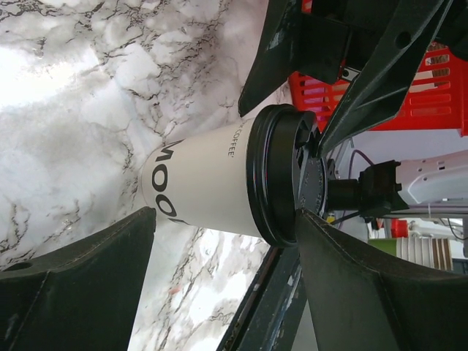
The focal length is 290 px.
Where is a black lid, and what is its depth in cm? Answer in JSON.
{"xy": [287, 180], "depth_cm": 14.6}
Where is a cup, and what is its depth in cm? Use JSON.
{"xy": [239, 178], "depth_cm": 15.3}
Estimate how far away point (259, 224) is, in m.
0.153
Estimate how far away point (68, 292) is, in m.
0.074
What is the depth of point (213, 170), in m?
0.168
